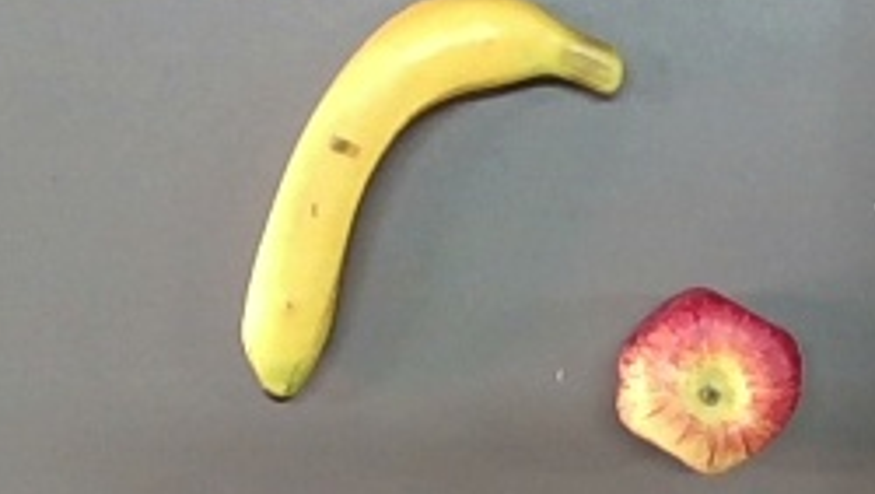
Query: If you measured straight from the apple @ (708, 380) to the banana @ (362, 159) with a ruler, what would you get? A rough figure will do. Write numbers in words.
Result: Fifteen centimetres.
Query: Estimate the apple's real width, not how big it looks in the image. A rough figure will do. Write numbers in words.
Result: Six centimetres.
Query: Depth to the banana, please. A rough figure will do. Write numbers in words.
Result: Fifty-one centimetres.
